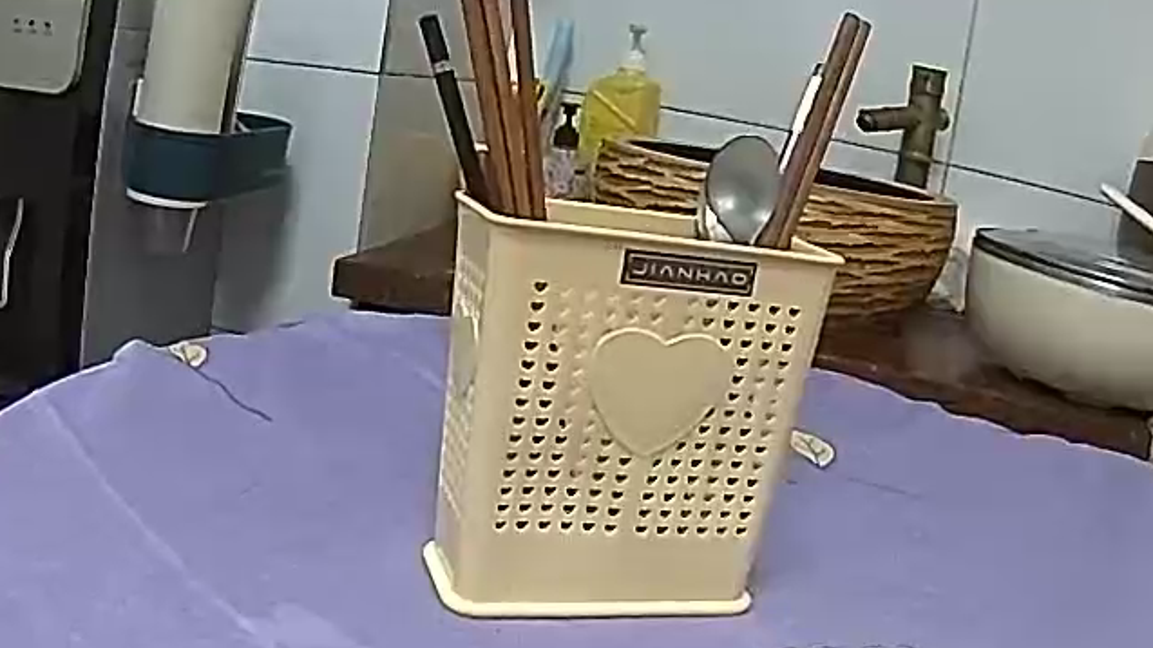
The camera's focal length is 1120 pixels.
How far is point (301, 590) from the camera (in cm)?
42.0
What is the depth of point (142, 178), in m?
0.929
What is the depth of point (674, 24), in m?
1.375
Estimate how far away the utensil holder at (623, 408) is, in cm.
44.3
